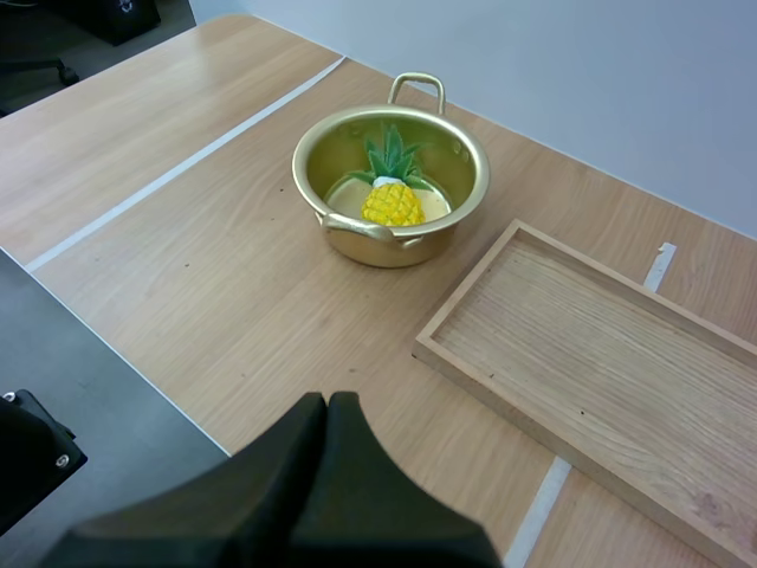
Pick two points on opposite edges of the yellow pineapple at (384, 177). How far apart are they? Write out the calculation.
True size ≈ 5.7 cm
Opposite edges: (363, 180), (419, 173)
Apparent size = √((419 − 363)² + (180 − 173)²) = 56 px
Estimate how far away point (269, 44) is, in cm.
62.4
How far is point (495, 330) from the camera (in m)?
0.368
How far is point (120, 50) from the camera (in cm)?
187.9
